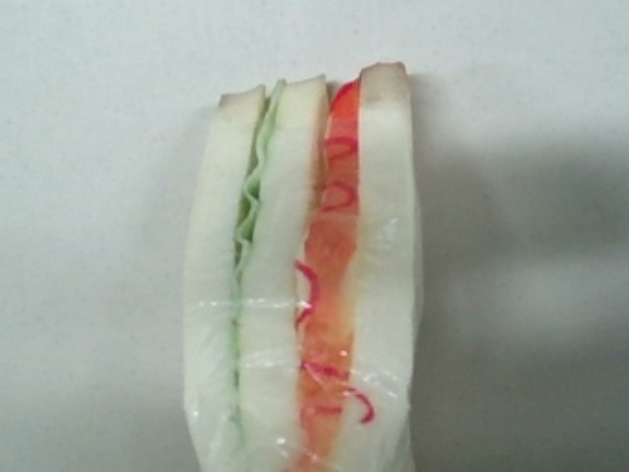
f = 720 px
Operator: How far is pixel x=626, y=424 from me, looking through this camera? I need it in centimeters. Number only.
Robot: 20.5
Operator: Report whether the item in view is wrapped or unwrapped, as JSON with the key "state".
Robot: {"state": "wrapped"}
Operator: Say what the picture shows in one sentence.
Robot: The picture shows a layered sandwich, with pale bread and green and red-orange fillings, in clear plastic against a plain light surface.
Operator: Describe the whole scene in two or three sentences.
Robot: A sandwich with three pale bread layers stands out against a plain, light grey surface, with a wavy green filling in one gap and a red-orange filling in the other. Clear, shiny plastic covers it, and its lower end runs out of the bottom of the picture. A soft, dark shadow falls on the right side.
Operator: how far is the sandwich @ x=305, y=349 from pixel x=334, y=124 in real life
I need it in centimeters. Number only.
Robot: 5.8
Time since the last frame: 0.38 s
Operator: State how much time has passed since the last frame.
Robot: 0.38 s have passed since the last frame.
